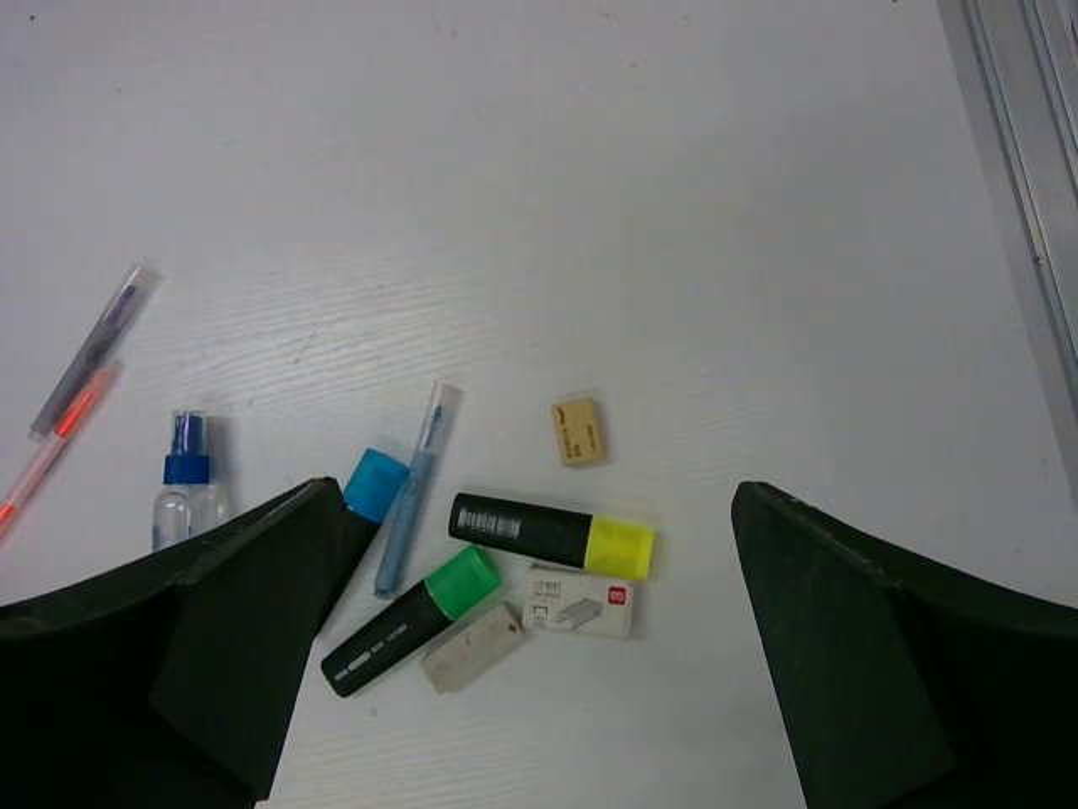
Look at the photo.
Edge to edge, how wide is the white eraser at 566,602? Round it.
It measures about 3 cm.
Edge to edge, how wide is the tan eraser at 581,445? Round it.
It measures about 2 cm.
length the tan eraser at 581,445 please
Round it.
3 cm, roughly.
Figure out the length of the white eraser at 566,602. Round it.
Somewhere around 5 cm.
